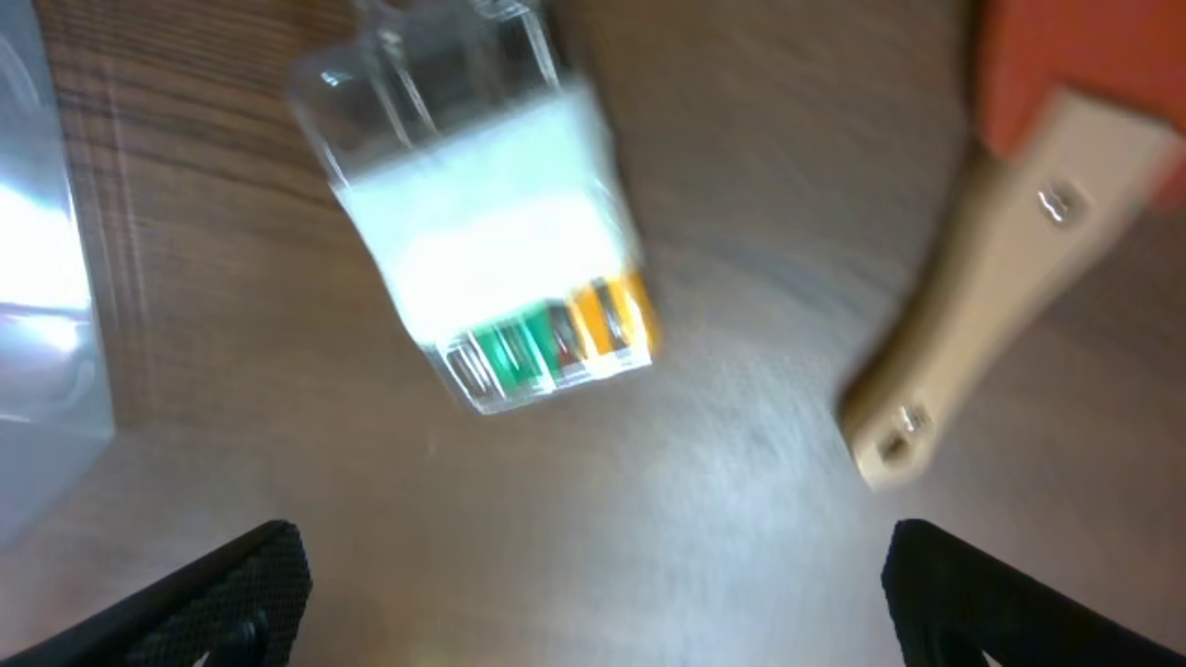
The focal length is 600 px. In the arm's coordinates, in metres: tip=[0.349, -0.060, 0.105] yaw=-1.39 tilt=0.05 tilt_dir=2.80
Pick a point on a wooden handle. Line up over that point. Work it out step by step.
Wooden handle: pixel (1047, 206)
Spot straight below the gripper: (596, 309)
Gap right in the image: about 0.125 m
Gap up in the image: about 0.031 m
Image right, in the arm's axes = (cos(yaw), sin(yaw)) = (cos(-1.39), sin(-1.39)) = (0.180, -0.984)
Image up, in the arm's axes = (-sin(yaw), cos(yaw)) = (0.984, 0.180)
Move = gap right * image right + gap up * image up = 0.125 * (0.180, -0.984) + 0.031 * (0.984, 0.180) = (0.053, -0.117) m
Goal = tip + move = (0.349, -0.060) + (0.053, -0.117) = (0.402, -0.177) m
Distance to move = sqrt(0.053^2 + (-0.117)^2) = 0.128 m
Lined up to begin with (within 0.02 m)? 0.128 >= 0.02, so no
